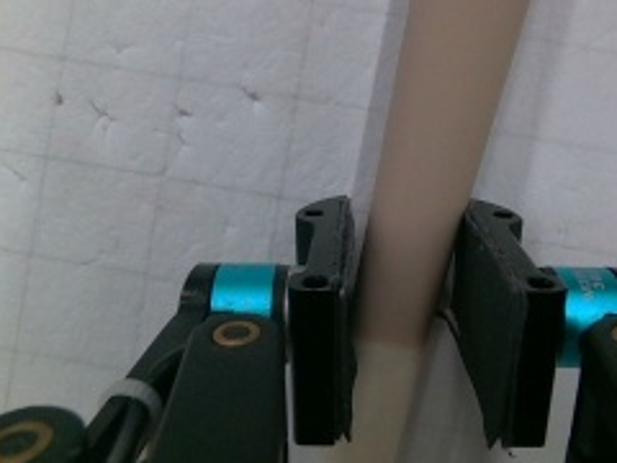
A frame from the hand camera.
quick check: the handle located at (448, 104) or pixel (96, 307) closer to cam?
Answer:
The handle located at (448, 104).
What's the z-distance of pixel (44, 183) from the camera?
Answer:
About 115 mm.
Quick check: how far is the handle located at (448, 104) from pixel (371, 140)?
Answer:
About 29 mm.
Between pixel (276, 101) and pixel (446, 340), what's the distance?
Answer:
About 57 mm.
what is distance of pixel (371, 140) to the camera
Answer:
About 110 mm.
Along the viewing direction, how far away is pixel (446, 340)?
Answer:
About 103 mm.
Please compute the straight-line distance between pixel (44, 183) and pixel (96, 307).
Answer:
About 27 mm.
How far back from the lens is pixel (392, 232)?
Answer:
About 85 mm.
